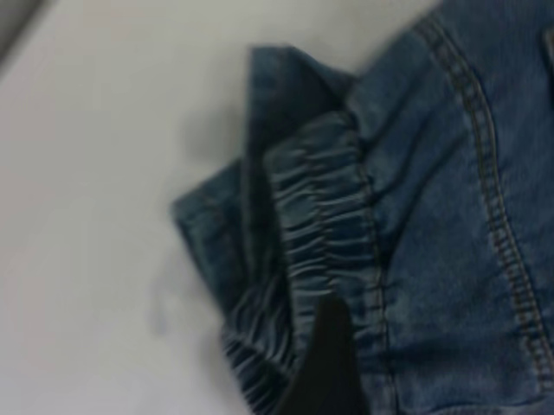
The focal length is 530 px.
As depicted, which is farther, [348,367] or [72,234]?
[72,234]

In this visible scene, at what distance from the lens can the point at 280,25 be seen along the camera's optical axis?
0.357m

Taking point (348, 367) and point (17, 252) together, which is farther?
point (17, 252)

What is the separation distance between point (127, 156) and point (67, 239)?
0.239 feet

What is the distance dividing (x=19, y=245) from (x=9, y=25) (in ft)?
0.531

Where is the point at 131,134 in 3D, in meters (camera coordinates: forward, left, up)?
(0.374, 0.107, 0.056)

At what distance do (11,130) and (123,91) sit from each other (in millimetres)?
89

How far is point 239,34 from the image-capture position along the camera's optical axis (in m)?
0.363

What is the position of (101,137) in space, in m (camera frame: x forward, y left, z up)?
(0.378, 0.129, 0.054)

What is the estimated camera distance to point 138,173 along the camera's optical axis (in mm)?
372

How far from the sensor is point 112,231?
374 mm

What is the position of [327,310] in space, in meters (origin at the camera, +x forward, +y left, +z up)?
(0.118, -0.010, -0.022)

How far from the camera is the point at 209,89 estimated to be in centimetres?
36.5

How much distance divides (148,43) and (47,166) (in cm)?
11.4

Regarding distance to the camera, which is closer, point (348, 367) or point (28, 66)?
point (348, 367)

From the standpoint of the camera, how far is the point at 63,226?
38.1 cm

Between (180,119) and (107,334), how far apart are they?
0.157 metres

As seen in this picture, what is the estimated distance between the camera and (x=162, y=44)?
372 millimetres

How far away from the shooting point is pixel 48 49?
0.386 meters

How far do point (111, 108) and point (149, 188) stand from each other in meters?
0.065

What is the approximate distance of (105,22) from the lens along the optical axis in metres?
0.380
